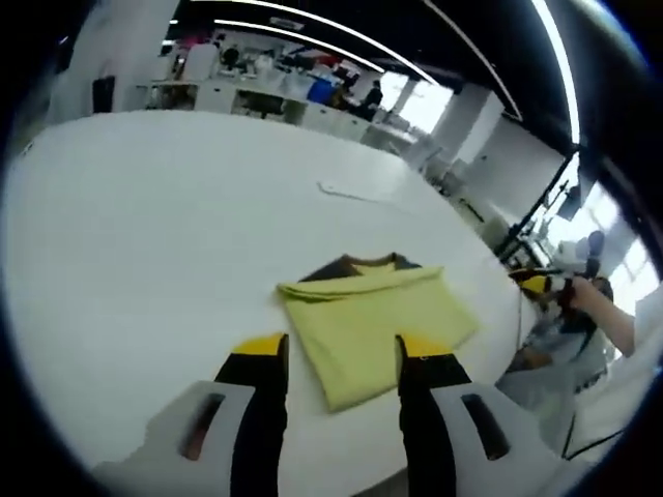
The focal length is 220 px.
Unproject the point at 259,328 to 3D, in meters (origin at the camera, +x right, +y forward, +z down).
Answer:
(-0.097, 0.236, 0.102)

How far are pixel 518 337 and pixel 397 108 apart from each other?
323.41 inches

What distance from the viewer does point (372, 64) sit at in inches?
247.59

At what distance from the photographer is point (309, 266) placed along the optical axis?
0.343 meters

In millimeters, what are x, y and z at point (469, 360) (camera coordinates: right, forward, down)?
(240, 313, 219)

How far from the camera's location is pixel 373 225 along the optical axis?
52.2 centimetres

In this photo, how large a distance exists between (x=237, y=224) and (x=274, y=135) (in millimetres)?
555

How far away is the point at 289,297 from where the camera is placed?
276 millimetres

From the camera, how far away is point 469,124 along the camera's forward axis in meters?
3.318

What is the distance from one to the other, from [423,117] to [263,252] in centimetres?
725.6

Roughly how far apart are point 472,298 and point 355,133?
7.916ft

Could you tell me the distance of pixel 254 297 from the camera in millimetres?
263

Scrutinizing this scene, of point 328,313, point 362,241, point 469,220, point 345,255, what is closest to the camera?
point 328,313

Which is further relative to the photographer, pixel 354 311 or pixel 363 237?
pixel 363 237

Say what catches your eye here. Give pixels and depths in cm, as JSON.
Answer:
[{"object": "white table", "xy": [156, 227], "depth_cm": 25.9}, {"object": "folded yellow garment", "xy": [368, 321], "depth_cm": 30.3}]

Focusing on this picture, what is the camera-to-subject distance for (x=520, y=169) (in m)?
3.405

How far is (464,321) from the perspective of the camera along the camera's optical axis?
38.8 centimetres

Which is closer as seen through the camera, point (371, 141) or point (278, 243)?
point (278, 243)
